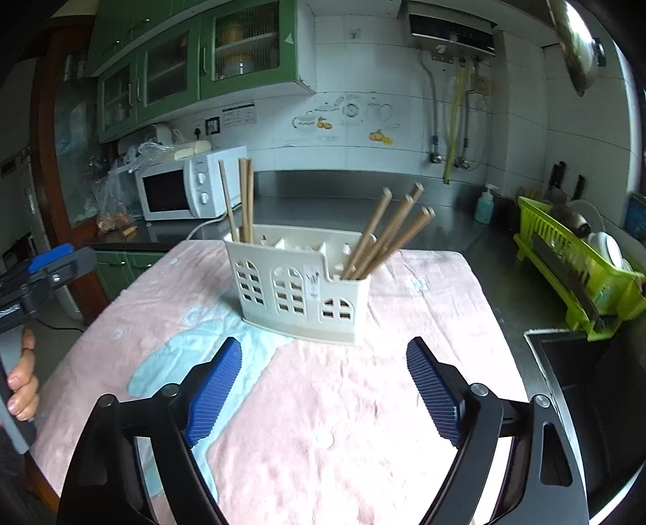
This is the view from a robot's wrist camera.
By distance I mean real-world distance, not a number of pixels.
The spot at pixel [493, 228] lies at a distance from the spot at pixel [166, 400] of about 104.9cm.
The difference in camera distance, the spot at pixel [451, 202] minus the spot at pixel [419, 224], is 78.6cm.
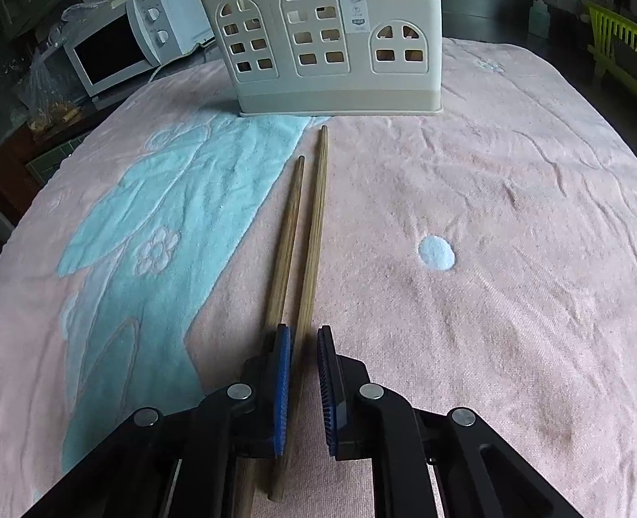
The spot at pixel [232, 93] lies at a distance from the spot at pixel [303, 448] of about 37.2cm.
The difference in camera distance, the spot at pixel [55, 355] minus the spot at pixel [303, 448], is 3.9cm.
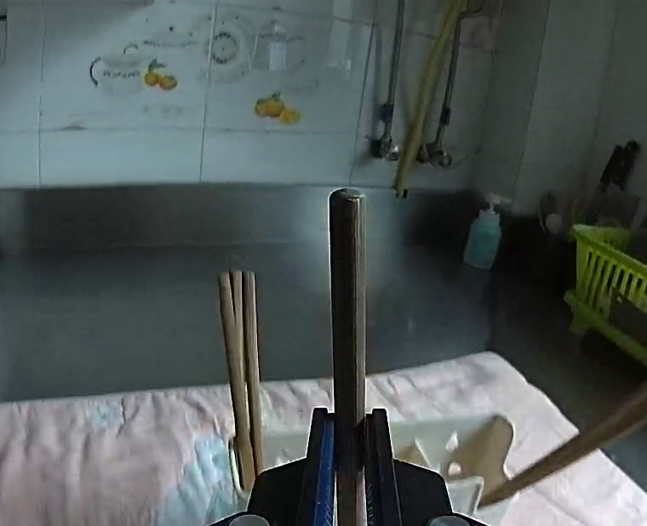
The spot at pixel [157, 516] lies at a distance from the spot at pixel [160, 65] of about 81.2cm.
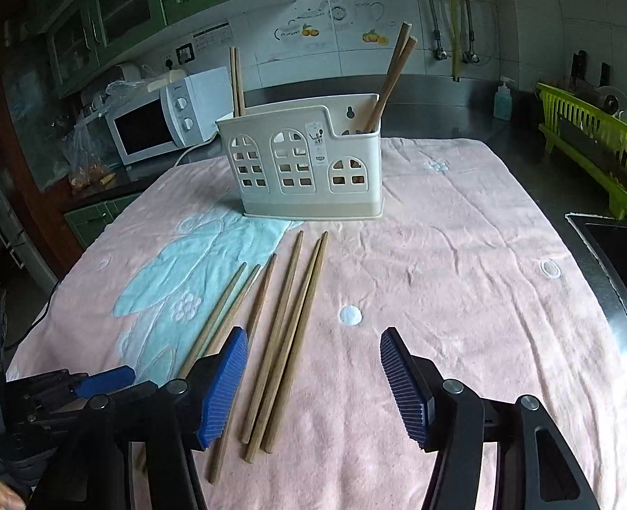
The spot at pixel [267, 405] lies at a distance from the spot at pixel [495, 84] of about 125.4cm.
